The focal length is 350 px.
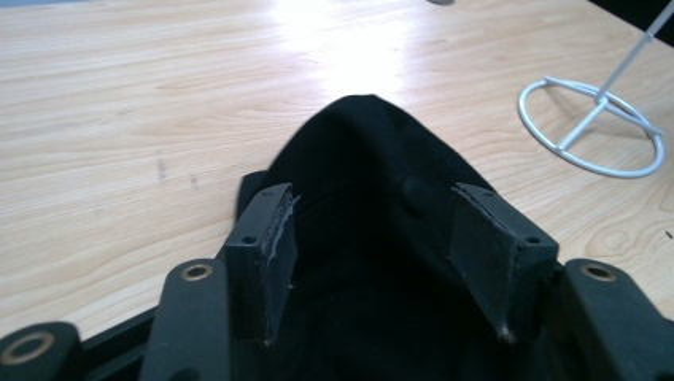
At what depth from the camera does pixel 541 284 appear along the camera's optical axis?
7.2cm

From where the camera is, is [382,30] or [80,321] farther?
[382,30]

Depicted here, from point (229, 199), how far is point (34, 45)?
0.271 m

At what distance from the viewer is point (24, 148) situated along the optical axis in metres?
0.252

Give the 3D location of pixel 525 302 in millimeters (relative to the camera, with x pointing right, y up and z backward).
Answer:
(40, -24, -73)

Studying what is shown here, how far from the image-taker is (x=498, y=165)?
293mm

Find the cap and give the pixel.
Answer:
(366, 151)

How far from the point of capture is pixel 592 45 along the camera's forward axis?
447 mm

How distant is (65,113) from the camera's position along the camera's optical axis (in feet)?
0.911

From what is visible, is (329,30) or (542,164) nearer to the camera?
(542,164)

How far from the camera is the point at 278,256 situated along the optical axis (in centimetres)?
8.4

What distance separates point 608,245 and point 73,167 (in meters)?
0.395

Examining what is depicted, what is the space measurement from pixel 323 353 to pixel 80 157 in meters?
0.224

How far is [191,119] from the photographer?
0.944 ft

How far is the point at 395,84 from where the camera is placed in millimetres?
348

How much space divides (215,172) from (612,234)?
0.304 m

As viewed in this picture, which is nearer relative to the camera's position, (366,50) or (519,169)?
(519,169)

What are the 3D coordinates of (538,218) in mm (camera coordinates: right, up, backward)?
(154, -21, -263)
